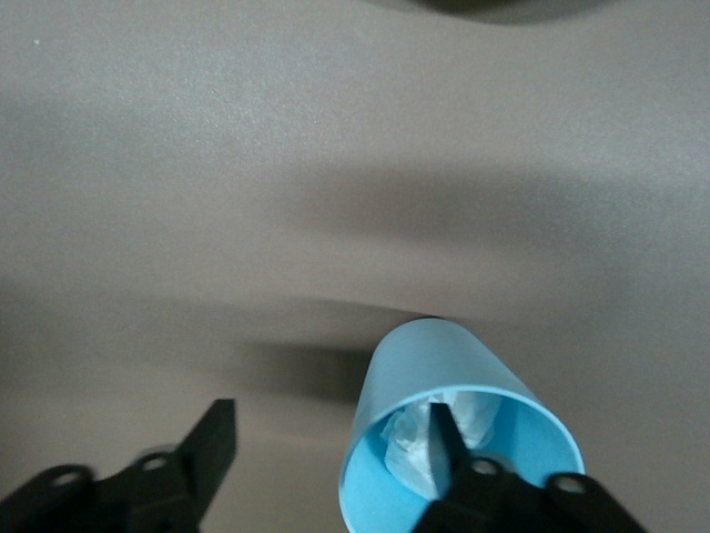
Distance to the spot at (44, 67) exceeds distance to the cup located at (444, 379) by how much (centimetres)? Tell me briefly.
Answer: Estimated 4.7 cm.
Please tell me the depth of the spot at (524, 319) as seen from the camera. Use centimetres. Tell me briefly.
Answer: Looks like 20.5 cm.
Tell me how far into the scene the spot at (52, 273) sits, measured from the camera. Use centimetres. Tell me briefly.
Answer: 20.3 cm from the camera.
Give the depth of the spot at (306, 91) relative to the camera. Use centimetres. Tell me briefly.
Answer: Somewhere near 18.0 cm.
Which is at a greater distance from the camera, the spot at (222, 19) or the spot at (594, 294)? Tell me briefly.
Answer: It would be the spot at (594, 294).
